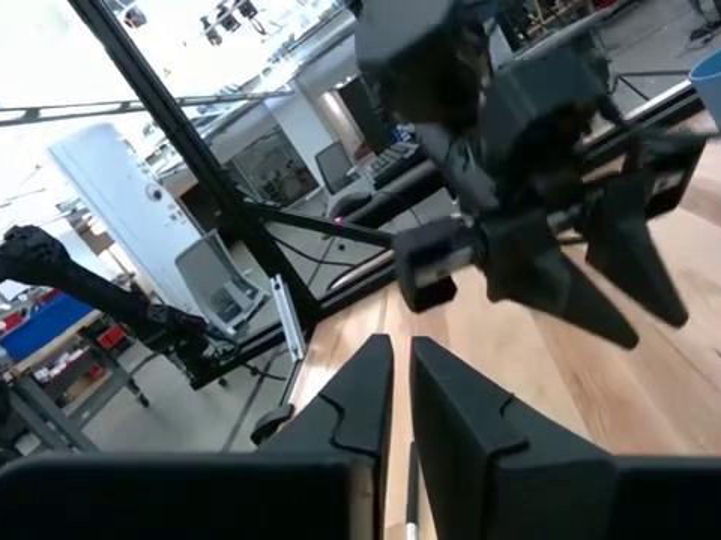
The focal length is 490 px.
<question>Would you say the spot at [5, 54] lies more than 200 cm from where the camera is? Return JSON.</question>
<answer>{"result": true}</answer>
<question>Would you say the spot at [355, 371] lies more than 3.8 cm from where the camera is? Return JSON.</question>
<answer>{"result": true}</answer>
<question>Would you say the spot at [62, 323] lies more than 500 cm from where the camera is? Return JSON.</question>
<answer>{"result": false}</answer>
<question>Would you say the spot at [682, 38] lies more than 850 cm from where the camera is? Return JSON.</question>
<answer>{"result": false}</answer>
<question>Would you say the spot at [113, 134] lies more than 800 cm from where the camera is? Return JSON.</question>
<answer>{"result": false}</answer>
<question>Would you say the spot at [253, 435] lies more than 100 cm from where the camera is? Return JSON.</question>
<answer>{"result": false}</answer>
